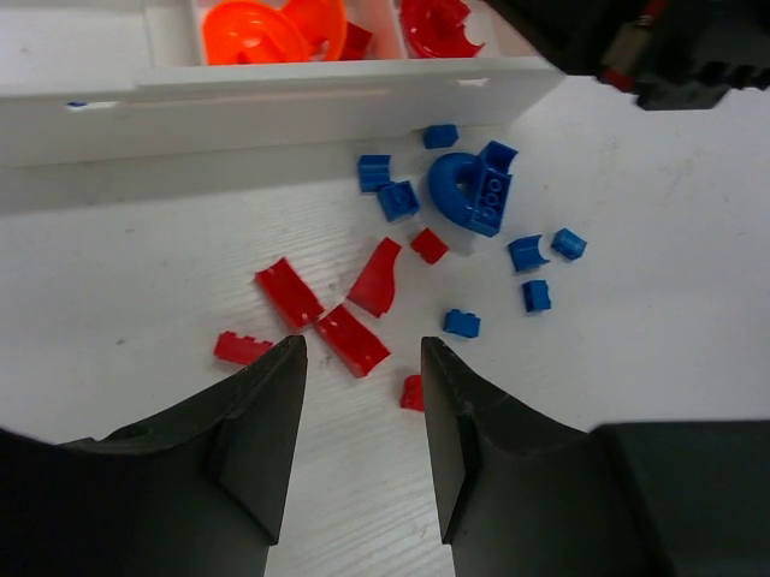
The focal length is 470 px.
To pan the camera from the small blue brick located at <397, 198> toward the blue square lego located at <535, 289>, which way should it not turn, right or left? Return JSON.
Answer: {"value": "left"}
To separate the small blue brick located at <397, 198> from the blue square lego located at <535, 289> by inserting the gripper between them, on which side of the small blue brick located at <397, 198> does it enter in the image, right or left? Return JSON.
Answer: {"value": "right"}
After rotating the image 180 degrees, would the small blue brick located at <397, 198> be shown higher than the small blue lego located at <461, 323>? Return JSON.
Answer: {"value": "no"}
